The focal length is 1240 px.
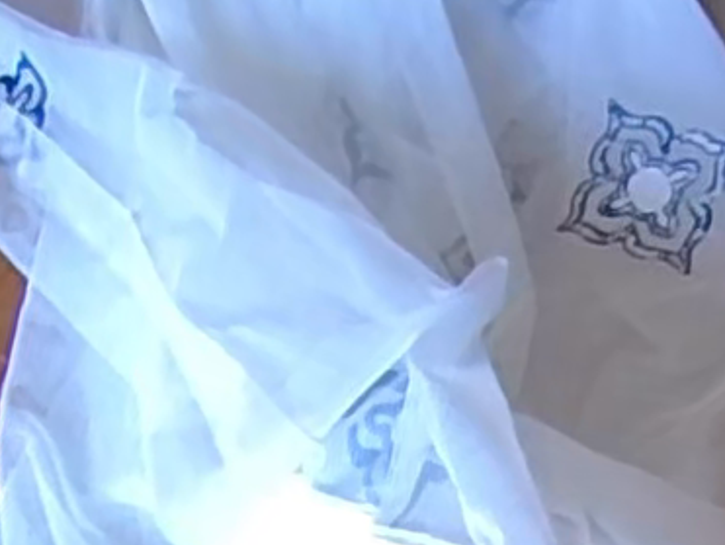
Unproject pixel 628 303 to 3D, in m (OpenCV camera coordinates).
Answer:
(0.091, 0.011, 0.418)

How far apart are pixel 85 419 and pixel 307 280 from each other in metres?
0.143

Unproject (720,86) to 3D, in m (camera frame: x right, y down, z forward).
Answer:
(0.122, -0.063, 0.418)

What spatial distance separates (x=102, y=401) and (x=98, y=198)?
7.4 cm

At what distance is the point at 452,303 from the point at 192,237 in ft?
0.304

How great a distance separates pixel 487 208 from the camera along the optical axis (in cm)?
43.4

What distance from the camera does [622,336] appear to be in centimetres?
41.8

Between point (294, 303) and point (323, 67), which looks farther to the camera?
point (323, 67)

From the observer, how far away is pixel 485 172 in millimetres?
436

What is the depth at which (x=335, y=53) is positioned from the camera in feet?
1.524

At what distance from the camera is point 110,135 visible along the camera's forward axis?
475mm

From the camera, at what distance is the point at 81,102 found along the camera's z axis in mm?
489

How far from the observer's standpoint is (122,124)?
47.0 centimetres

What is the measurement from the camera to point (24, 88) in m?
0.514

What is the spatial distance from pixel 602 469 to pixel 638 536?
0.065 feet

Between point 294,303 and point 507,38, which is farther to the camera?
point 507,38

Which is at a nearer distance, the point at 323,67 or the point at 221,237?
the point at 221,237

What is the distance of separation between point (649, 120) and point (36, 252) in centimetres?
22.7

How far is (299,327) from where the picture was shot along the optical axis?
35.0cm

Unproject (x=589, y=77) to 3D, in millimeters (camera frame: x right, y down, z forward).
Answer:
(82, -71, 449)

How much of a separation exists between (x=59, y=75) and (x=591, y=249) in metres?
0.217
